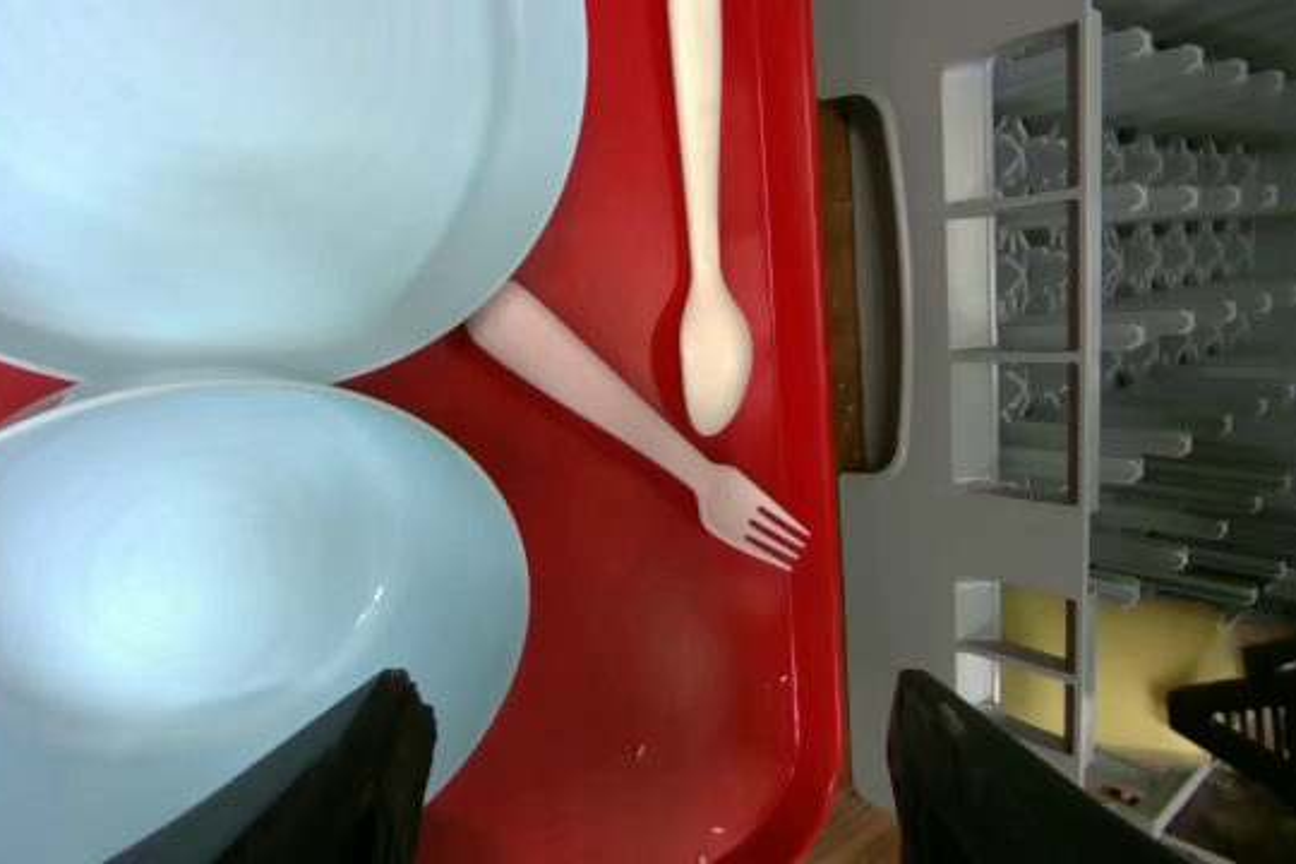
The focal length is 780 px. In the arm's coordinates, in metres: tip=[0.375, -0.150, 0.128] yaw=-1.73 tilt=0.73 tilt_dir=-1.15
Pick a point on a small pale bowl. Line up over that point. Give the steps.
Small pale bowl: pixel (157, 601)
Where the gripper would land: (345, 528)
Offset right in the picture ≈ -0.043 m
Offset up in the picture ≈ -0.012 m
Picture right, in the arm's axes = (cos(yaw), sin(yaw)) = (cos(-1.73), sin(-1.73)) = (-0.159, -0.987)
Picture up, in the arm's axes = (-sin(yaw), cos(yaw)) = (0.987, -0.159)
Move = offset right · picture right + offset up · picture up = -0.043 · (-0.159, -0.987) + (-0.012) · (0.987, -0.159) = (-0.005, 0.044) m
Goal = tip + move = (0.375, -0.150) + (-0.005, 0.044) = (0.370, -0.106) m
Length of the move = √((-0.005)² + 0.044²) = 0.044 m
Lined up before moving (within 0.02 m)? 0.044 ≥ 0.02, so no
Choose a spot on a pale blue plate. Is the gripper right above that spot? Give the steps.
Pale blue plate: pixel (205, 169)
Where the gripper would land: (345, 528)
Offset right in the picture ≈ -0.030 m
Offset up in the picture ≈ 0.087 m
Picture right, in the arm's axes = (cos(yaw), sin(yaw)) = (cos(-1.73), sin(-1.73)) = (-0.159, -0.987)
Picture up, in the arm's axes = (-sin(yaw), cos(yaw)) = (0.987, -0.159)
Move = offset right · picture right + offset up · picture up = -0.030 · (-0.159, -0.987) + 0.087 · (0.987, -0.159) = (0.091, 0.016) m
Goal = tip + move = (0.375, -0.150) + (0.091, 0.016) = (0.466, -0.134) m
Length of the move = √(0.091² + 0.016²) = 0.092 m
Lined up (within 0.02 m)? 0.092 ≥ 0.02, so no
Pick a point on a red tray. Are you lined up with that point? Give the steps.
Red tray: pixel (685, 649)
Where the gripper would land: (345, 528)
Offset right in the picture ≈ 0.120 m
Offset up in the picture ≈ -0.059 m
Picture right, in the arm's axes = (cos(yaw), sin(yaw)) = (cos(-1.73), sin(-1.73)) = (-0.159, -0.987)
Picture up, in the arm's axes = (-sin(yaw), cos(yaw)) = (0.987, -0.159)
Move = offset right · picture right + offset up · picture up = 0.120 · (-0.159, -0.987) + (-0.059) · (0.987, -0.159) = (-0.077, -0.109) m
Goal = tip + move = (0.375, -0.150) + (-0.077, -0.109) = (0.298, -0.259) m
Length of the move = √((-0.077)² + (-0.109)²) = 0.133 m
Lined up (within 0.02 m)? 0.133 ≥ 0.02, so no
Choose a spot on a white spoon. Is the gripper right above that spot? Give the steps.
White spoon: pixel (702, 265)
Where the gripper would land: (345, 528)
Offset right in the picture ≈ 0.118 m
Offset up in the picture ≈ 0.078 m
Picture right, in the arm's axes = (cos(yaw), sin(yaw)) = (cos(-1.73), sin(-1.73)) = (-0.159, -0.987)
Picture up, in the arm's axes = (-sin(yaw), cos(yaw)) = (0.987, -0.159)
Move = offset right · picture right + offset up · picture up = 0.118 · (-0.159, -0.987) + 0.078 · (0.987, -0.159) = (0.058, -0.129) m
Goal = tip + move = (0.375, -0.150) + (0.058, -0.129) = (0.433, -0.279) m
Length of the move = √(0.058² + (-0.129)²) = 0.141 m
Lined up (within 0.02 m)? 0.141 ≥ 0.02, so no
